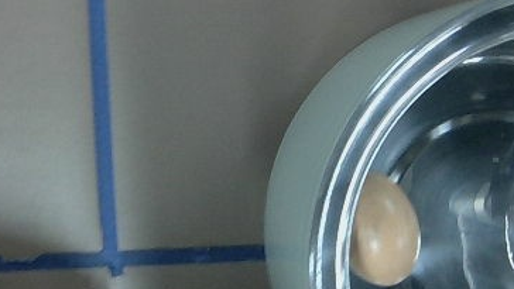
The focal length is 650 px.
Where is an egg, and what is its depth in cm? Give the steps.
Position in the image: (386, 243)
Endpoints: (378, 283), (396, 183)
Size in pixels = √((396 - 378)² + (283 - 183)²) = 102 px
Real size ≈ 5.1 cm
Depth = focal length × real size / size in pixels = 650 × 5.1 / 102 = 32.5 cm
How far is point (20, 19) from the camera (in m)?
0.40
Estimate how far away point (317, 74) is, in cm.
40.9
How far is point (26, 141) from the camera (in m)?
0.40
